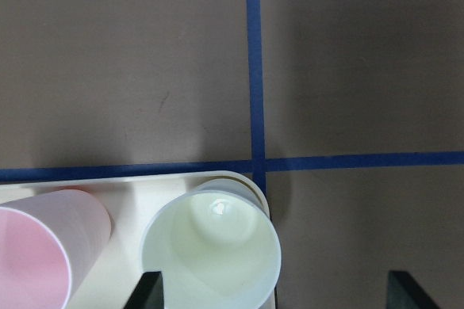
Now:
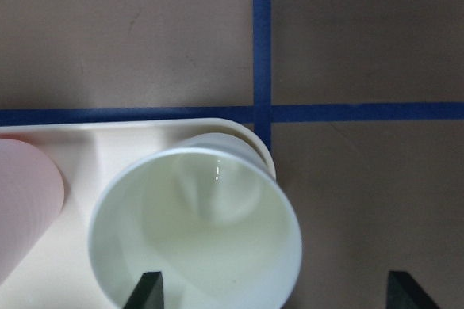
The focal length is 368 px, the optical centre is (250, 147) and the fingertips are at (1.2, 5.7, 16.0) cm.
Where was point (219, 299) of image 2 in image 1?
[227, 296]
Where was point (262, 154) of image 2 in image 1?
[257, 195]
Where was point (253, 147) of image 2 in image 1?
[251, 190]
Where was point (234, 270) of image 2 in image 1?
[236, 279]
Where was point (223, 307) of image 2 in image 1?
[230, 301]
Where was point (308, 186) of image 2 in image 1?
[294, 218]
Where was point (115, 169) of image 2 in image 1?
[149, 209]
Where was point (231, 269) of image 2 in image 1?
[234, 278]
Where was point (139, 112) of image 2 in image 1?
[166, 167]
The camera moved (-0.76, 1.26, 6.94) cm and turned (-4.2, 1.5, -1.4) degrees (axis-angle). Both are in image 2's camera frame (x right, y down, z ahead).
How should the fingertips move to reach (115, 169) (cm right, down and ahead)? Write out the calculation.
Match in image 1: (149, 209)
Lens distortion: small
Without the rotation = (149, 209) rotated by (4.2, -1.5, 1.4) degrees = (138, 179)
Shift in x = 138 - 115 = 23 px
Pixels from centre = 138 - 250 = -112 px
Depth = (focal length · move right - pixels from centre · move ahead) / shift = (368 · (-0.76) - (-112) · 6.94) / 23 = (-279.68 - (-777.28)) / 23 = 497.6 / 23 = 21.6 cm
Right of the camera = (x - centre x) · depth / focal length = (115 - 250) · 21.6 / 368 = -7.9 cm
Down from the camera = (y - centre y) · depth / focal length = (169 - 147) · 21.6 / 368 = 1.3 cm
From the fingertips = (right, down, depth) - fingertips = (-7.9, 1.3, 21.6) - (1.2, 5.7, 16.0) = (-9.1, -4.4, 5.6) cm
Is that point where the fingertips would close? no
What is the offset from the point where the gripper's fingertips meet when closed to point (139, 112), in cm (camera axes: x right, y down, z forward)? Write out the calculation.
Match in image 1: (166, 167)
Lens distortion: small
Without the rotation = (166, 167) rotated by (4.2, -1.5, 1.4) degrees = (156, 138)
Shift in y = 138 - 112 = 26 px
Pixels from centre = 138 - 147 = -9 px
Depth = (focal length · move down - pixels from centre · move ahead) / shift = (368 · 1.26 - (-9) · 6.94) / 26 = (463.68 - (-62.46)) / 26 = 526.14 / 26 = 20.2 cm
Right of the camera = (x - centre x) · depth / focal length = (139 - 250) · 20.2 / 368 = -6.1 cm
Down from the camera = (y - centre y) · depth / focal length = (112 - 147) · 20.2 / 368 = -1.9 cm
From the fingertips = (right, down, depth) - fingertips = (-6.1, -1.9, 20.2) - (1.2, 5.7, 16.0) = (-7.3, -7.6, 4.2) cm
Is that point where the fingertips would close? no
